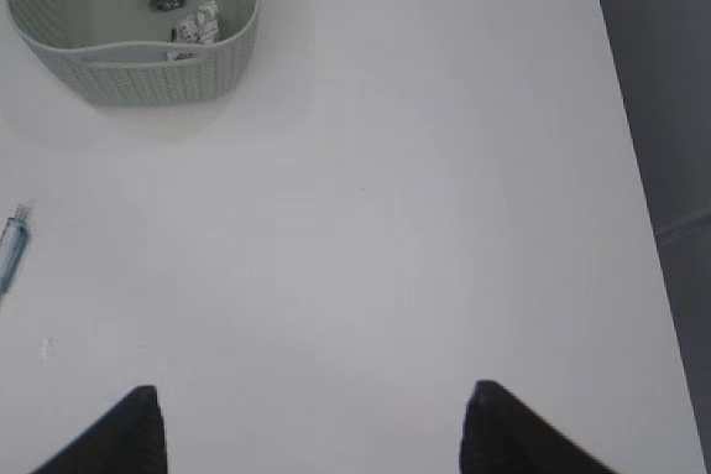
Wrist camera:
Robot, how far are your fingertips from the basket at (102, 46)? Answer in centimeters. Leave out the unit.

30

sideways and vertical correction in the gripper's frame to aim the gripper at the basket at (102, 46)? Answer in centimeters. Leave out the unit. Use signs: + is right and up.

(-12, 5)

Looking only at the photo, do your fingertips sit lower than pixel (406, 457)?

no

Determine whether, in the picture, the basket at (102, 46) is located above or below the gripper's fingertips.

above

